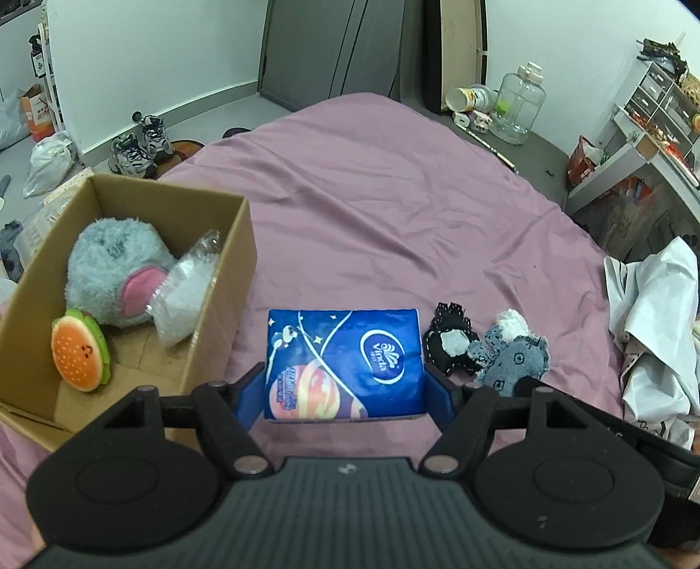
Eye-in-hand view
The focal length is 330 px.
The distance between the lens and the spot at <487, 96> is sixty-eight centimetres.
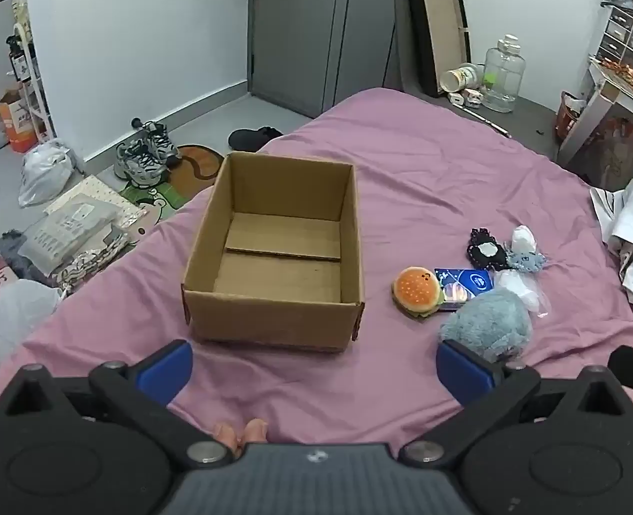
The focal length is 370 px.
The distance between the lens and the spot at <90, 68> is one hundred two centimetres.
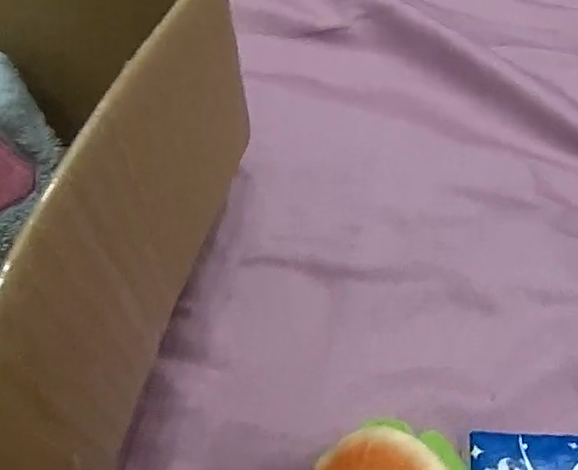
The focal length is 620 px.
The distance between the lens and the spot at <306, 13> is twenty-nine centimetres.
